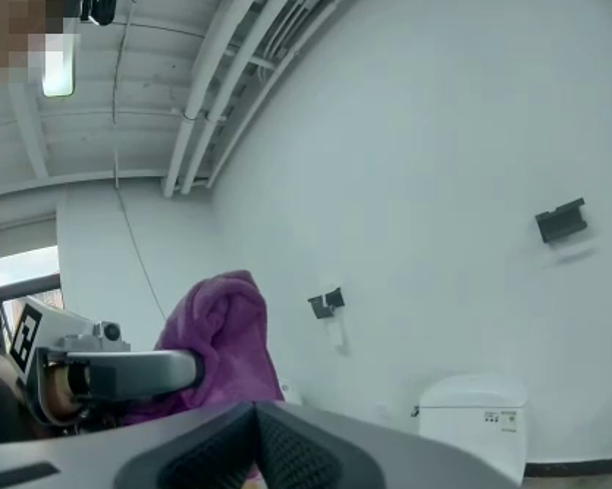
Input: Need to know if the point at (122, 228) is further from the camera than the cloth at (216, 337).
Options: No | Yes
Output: Yes
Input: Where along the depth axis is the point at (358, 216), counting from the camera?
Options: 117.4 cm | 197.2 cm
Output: 117.4 cm
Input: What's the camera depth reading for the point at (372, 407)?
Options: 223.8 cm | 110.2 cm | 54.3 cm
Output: 110.2 cm
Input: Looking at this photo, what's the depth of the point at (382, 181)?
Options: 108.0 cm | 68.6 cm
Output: 108.0 cm
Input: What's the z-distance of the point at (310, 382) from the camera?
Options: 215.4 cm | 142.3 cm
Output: 142.3 cm
